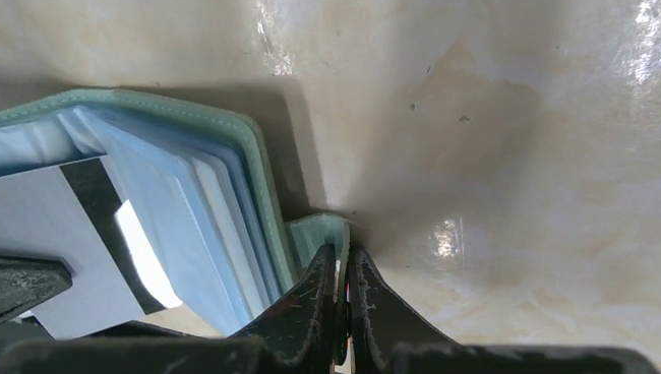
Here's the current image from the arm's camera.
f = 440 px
Input: Quick one: how much further out is point (380, 269) than point (216, 194) in inches? No need to be exact.
Output: Just about 1 in.
Input: Quick one: how much further out is point (160, 283) than point (559, 36) in inches? No need to be exact.
Output: Just about 4 in.
Input: please estimate depth for point (497, 316)
Measure in inches. No need to be exact.
Output: I'd say 6 in.
Input: Tell me the distance between the camera and point (83, 19). Measure in inches. No need to be exact.
Output: About 5 in.
Input: What depth would a depth sensor at the camera report for point (6, 136) in inches? No need to be exact.
Output: It's roughly 6 in from the lens.
Input: Calculate the distance from point (559, 36) to point (160, 283). Measure in inches. No need to be exact.
Output: The distance is about 7 in.
Input: Length of the straight line joining point (380, 269) and point (83, 19) in inches? No need to be exact.
Output: I'd say 5 in.
